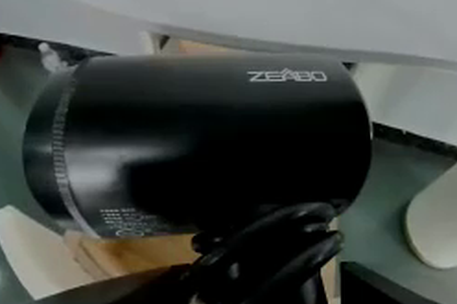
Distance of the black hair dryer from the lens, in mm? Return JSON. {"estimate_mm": 95}
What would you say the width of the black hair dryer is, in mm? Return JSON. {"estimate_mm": 67}
